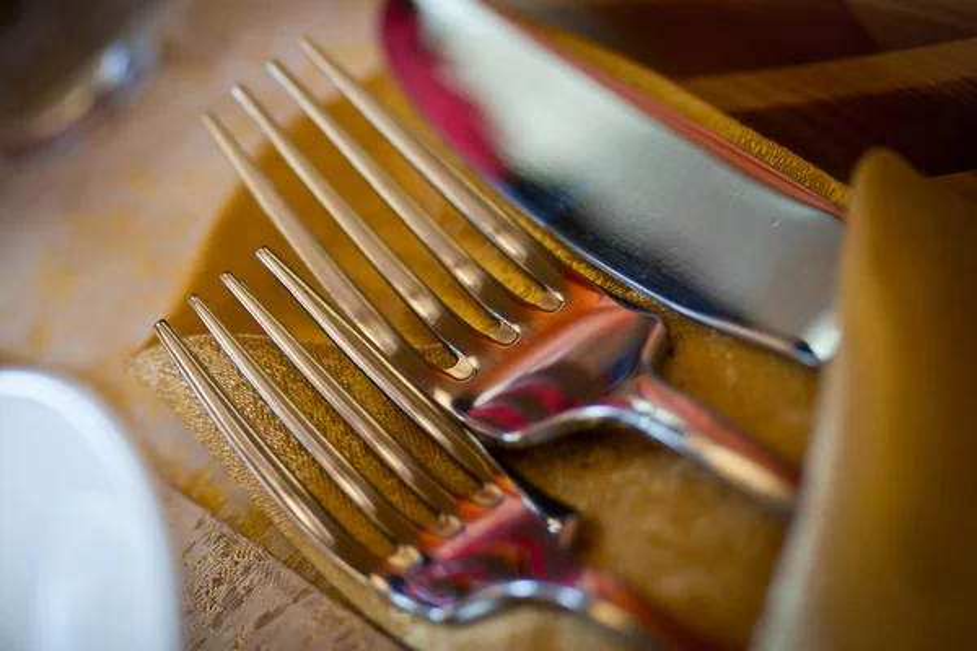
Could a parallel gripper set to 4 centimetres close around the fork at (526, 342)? yes
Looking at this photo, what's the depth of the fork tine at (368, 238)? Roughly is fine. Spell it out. sixteen centimetres
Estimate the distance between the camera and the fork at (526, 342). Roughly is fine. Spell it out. fourteen centimetres
